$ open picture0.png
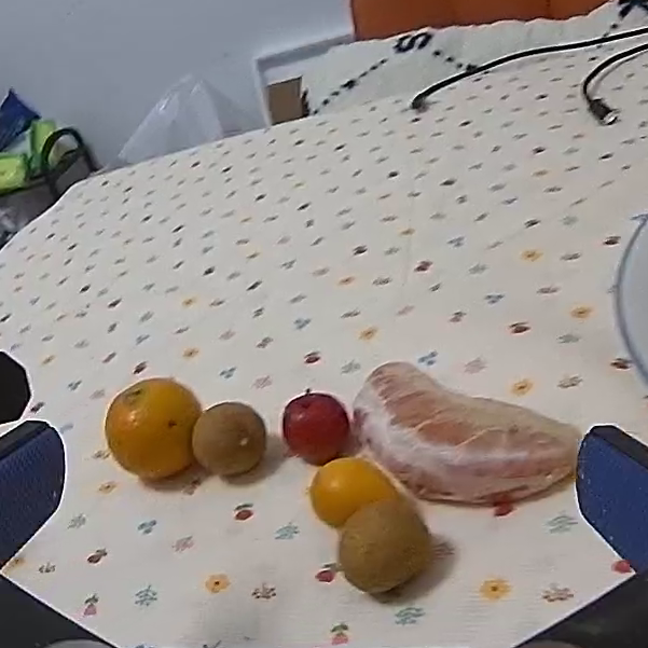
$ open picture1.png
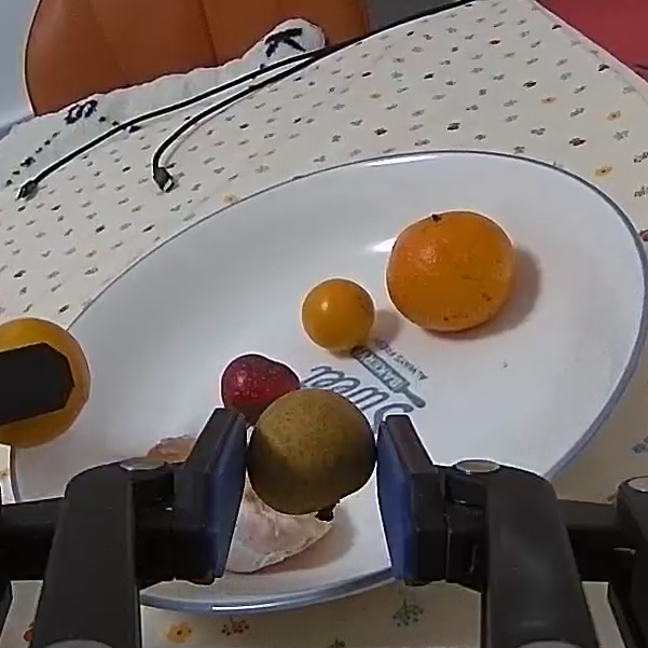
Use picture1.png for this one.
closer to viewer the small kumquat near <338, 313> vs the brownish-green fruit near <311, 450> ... brownish-green fruit
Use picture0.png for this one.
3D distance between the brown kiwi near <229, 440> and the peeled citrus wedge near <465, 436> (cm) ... 8.6
